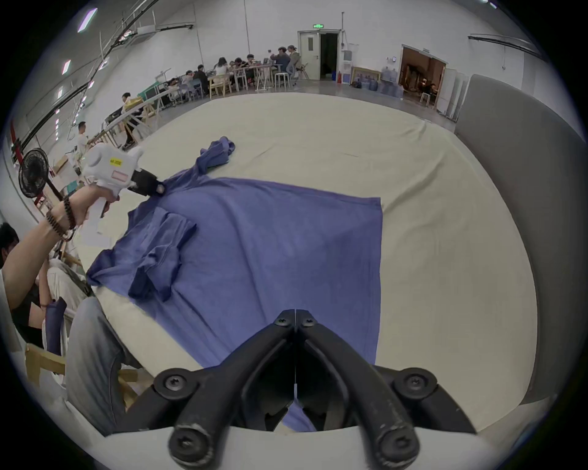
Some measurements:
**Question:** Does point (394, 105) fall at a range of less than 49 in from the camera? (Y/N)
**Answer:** N

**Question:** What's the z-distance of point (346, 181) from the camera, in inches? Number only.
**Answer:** 14.2

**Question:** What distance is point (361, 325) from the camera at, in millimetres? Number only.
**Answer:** 198

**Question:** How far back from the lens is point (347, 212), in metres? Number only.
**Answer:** 0.306

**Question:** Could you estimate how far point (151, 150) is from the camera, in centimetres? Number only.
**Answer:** 58.9

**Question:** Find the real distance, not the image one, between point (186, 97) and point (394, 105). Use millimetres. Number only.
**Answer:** 6696

